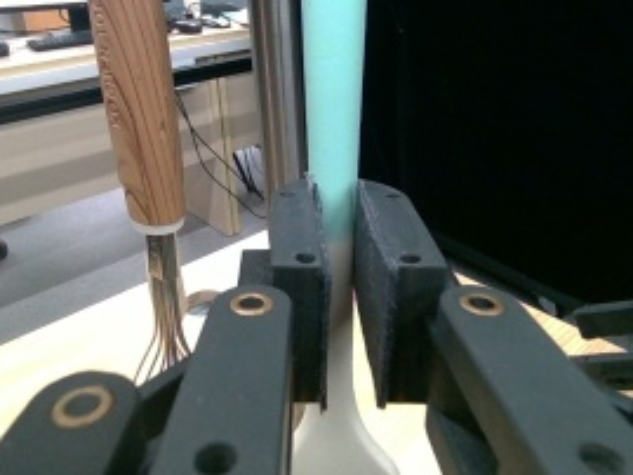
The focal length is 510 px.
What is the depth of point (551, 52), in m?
1.08
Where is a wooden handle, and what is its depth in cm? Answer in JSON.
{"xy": [130, 64], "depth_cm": 13.2}
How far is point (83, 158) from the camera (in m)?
1.49
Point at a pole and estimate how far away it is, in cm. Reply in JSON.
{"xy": [274, 43], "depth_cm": 18.1}
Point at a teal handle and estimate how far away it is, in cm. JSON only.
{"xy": [332, 55], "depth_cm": 9.4}
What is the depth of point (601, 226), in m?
1.10
